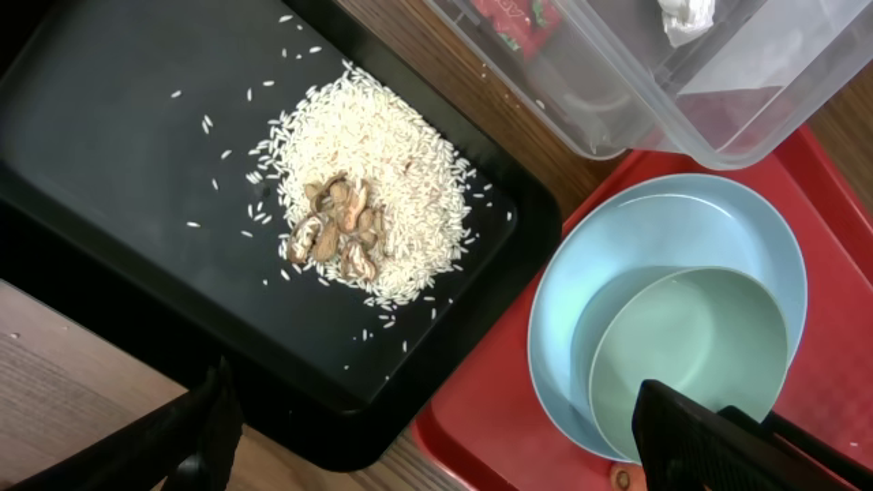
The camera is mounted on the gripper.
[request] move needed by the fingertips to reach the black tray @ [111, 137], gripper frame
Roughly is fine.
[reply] Travel 164 millimetres left, 25 millimetres up and 151 millimetres forward.
